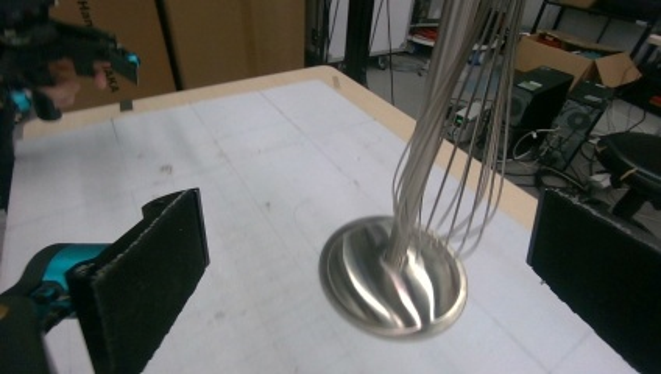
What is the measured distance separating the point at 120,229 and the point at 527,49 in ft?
8.89

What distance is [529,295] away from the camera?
32.9 centimetres

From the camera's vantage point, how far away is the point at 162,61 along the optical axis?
1.84 meters

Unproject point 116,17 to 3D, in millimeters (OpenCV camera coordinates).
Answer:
(-1034, -814, 1623)

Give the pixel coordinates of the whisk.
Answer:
(459, 117)

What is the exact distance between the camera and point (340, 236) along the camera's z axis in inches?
14.70

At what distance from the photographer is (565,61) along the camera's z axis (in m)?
2.12

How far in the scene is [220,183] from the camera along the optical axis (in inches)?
17.17

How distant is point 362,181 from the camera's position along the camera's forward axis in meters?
0.45

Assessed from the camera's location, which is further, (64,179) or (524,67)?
(524,67)

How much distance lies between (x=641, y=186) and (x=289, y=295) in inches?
40.09

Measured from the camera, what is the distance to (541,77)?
1586 millimetres

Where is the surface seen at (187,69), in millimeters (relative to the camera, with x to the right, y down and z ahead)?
(-778, -640, 1842)

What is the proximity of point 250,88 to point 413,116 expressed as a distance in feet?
4.95

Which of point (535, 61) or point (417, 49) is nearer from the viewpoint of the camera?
point (535, 61)

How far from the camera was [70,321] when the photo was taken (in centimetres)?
28.7

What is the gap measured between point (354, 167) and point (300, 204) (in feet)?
0.35

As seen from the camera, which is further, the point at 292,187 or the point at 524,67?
the point at 524,67
